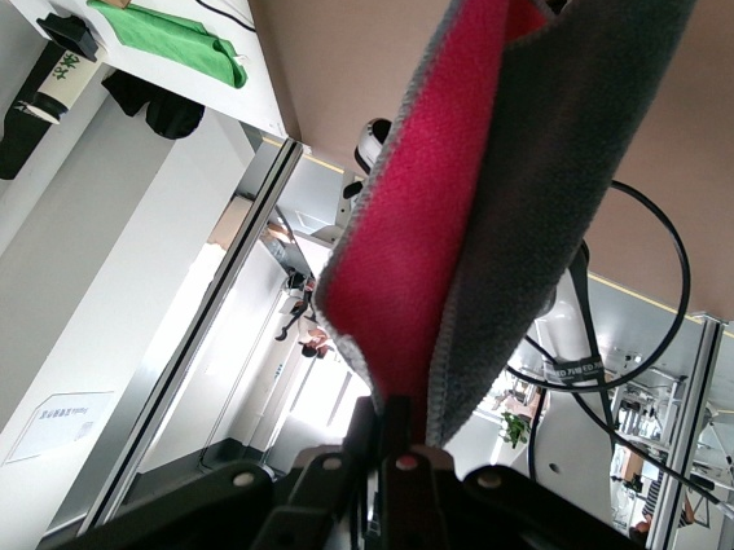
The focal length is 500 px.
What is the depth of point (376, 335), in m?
0.161
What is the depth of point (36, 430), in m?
2.281
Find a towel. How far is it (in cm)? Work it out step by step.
Location: (174, 38)
Edges: (90, 6), (238, 63)
Apparent size = √((238 − 90)² + (63 − 6)²) = 159 px
Physical size ≈ 32.5 cm
Depth = focal length × physical size / apparent size = 500 × 32.5 / 159 = 102.2 cm
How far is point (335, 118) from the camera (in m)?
1.064
